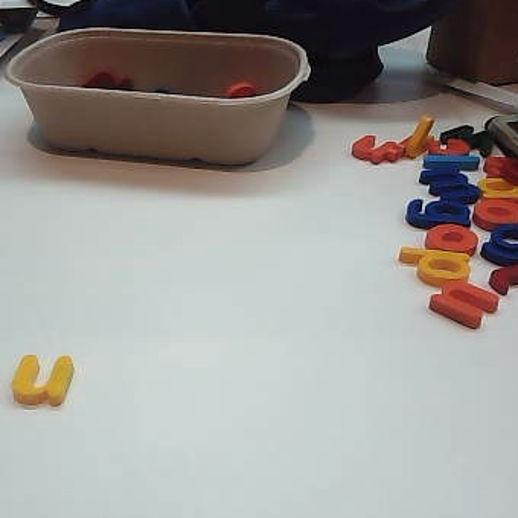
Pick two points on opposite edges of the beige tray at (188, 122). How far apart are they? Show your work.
Real size: about 15.9 cm
Edge pixels: (22, 88), (287, 102)
Apparent size = sqrt((287 - 22)^2 + (102 - 88)^2) = 265 px
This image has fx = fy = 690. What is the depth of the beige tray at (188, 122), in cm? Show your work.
Depth = focal length * real size / apparent size = 690 * 15.9 / 265 = 41.4 cm
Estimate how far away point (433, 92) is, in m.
0.512
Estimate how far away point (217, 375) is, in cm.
28.9
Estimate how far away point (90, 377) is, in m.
0.291
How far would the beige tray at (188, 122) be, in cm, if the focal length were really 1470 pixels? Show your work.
Depth = focal length * real size / apparent size = 1470 * 15.9 / 265 = 88.2 cm
